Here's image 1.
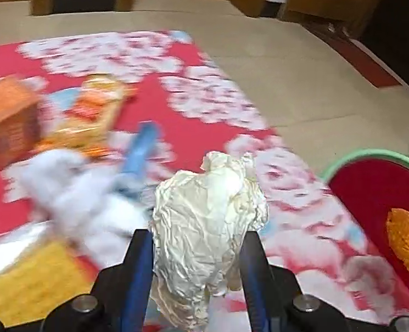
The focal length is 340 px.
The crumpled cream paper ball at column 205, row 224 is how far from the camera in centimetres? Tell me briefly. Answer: Roughly 11.7 cm.
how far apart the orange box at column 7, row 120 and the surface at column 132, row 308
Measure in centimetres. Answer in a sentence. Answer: It's about 17.6 cm.
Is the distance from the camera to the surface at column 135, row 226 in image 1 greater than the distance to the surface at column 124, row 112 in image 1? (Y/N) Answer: N
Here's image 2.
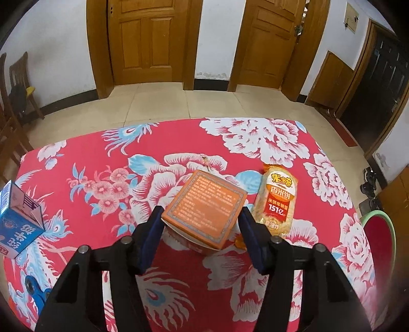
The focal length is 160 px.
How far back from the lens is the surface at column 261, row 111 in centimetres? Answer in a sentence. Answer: Its depth is about 132.1 cm.
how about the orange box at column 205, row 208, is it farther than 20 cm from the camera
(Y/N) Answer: N
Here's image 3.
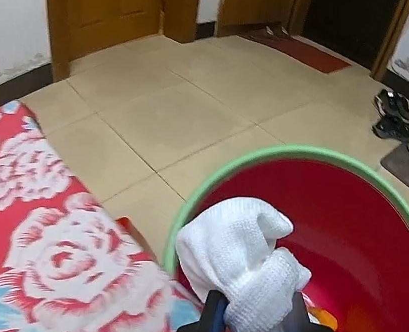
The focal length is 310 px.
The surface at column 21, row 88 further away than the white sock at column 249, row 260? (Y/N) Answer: Y
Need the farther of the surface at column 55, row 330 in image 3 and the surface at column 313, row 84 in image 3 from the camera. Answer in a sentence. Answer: The surface at column 313, row 84 in image 3 is further away.
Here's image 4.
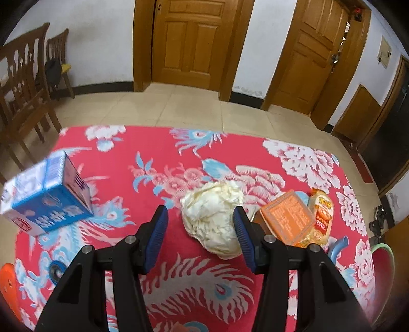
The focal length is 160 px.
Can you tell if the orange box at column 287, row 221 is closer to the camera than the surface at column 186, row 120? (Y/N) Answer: Y
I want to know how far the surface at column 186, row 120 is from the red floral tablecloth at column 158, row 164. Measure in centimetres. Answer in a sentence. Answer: They're about 106.1 cm apart.
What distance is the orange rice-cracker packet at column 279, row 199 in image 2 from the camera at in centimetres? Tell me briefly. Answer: Approximately 13.7 cm.
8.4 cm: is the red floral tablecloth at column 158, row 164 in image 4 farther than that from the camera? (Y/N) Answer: Y
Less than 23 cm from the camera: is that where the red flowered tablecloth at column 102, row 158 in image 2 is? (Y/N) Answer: Y
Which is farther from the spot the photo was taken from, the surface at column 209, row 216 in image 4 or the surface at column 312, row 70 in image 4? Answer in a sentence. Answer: The surface at column 312, row 70 in image 4 is the more distant one.
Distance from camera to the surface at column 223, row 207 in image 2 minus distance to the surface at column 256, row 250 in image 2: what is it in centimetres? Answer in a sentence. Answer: It's 2.9 cm deeper.
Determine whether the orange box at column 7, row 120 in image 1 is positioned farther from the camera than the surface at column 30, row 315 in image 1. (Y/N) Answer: Y
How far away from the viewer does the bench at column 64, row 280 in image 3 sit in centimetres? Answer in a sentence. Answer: It's roughly 16.7 cm from the lens.
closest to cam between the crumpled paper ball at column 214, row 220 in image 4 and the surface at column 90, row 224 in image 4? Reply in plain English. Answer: Closer: the crumpled paper ball at column 214, row 220 in image 4
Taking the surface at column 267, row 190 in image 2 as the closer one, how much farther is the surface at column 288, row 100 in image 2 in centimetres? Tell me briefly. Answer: Roughly 148.0 cm farther from the camera.
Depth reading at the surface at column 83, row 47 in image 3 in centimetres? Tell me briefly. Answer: Close to 175.9 cm.
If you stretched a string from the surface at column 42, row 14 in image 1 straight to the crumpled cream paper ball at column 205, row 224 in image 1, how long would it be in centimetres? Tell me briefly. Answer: Best guess: 169.9 cm.
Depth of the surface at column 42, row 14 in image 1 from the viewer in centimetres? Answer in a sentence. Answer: Its depth is about 140.6 cm.
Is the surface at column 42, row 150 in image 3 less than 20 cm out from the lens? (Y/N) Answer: N
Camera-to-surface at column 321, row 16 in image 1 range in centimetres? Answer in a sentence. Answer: Its depth is about 227.9 cm.
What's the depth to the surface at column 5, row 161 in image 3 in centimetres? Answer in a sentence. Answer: It's roughly 24.8 cm from the lens.
